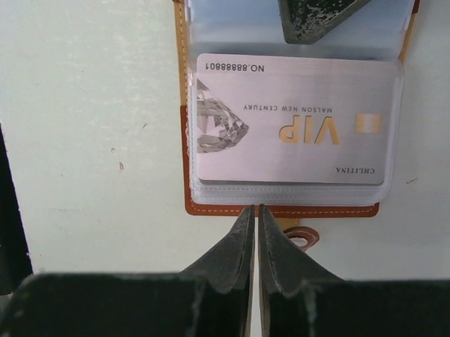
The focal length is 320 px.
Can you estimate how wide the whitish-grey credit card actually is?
approximately 5.3 cm
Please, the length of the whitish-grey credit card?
approximately 8.8 cm
